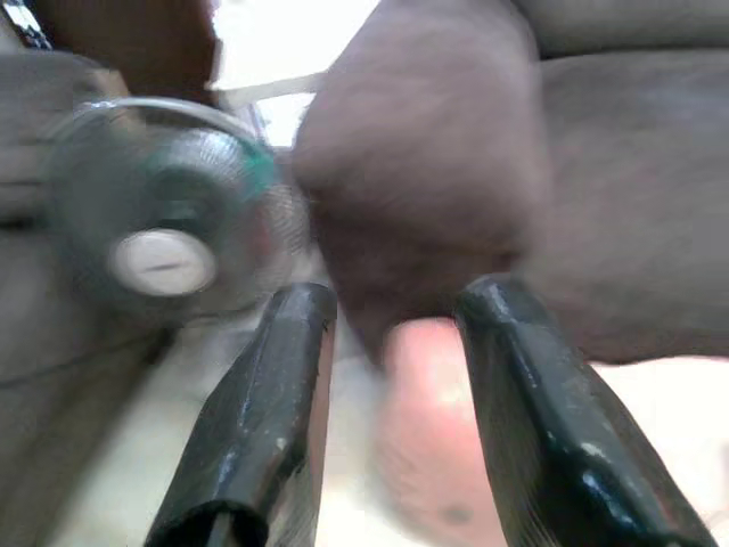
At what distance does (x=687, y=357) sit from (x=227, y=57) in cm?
114.1

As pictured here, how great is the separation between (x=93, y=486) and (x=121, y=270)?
0.47 metres

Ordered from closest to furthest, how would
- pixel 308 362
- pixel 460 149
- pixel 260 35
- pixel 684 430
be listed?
pixel 308 362
pixel 460 149
pixel 684 430
pixel 260 35

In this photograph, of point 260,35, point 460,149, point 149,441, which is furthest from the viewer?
point 260,35

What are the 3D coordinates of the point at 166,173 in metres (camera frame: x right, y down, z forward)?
(-0.261, -0.127, 0.607)

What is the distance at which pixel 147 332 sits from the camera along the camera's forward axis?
32.32 inches

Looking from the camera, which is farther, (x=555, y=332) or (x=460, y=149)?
(x=460, y=149)

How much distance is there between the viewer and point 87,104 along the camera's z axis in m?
0.64

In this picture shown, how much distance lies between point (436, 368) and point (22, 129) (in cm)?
58.7

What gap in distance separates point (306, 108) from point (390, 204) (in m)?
0.14

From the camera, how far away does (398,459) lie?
621 mm

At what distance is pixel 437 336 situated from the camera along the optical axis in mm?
552

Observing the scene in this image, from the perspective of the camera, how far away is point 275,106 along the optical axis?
41.59 inches

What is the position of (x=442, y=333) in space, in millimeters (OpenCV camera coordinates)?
(90, 74, 552)

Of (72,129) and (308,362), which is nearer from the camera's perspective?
(308,362)

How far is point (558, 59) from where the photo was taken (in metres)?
0.82

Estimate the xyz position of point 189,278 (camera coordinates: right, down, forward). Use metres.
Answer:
(-0.214, 0.010, 0.562)

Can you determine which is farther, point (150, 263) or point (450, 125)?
point (150, 263)

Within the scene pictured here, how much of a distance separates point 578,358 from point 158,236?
53.2 centimetres

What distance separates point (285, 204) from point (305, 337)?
1.920ft

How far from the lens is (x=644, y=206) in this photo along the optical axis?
48.2 cm

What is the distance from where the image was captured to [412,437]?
0.58 metres

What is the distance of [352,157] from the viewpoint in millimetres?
411
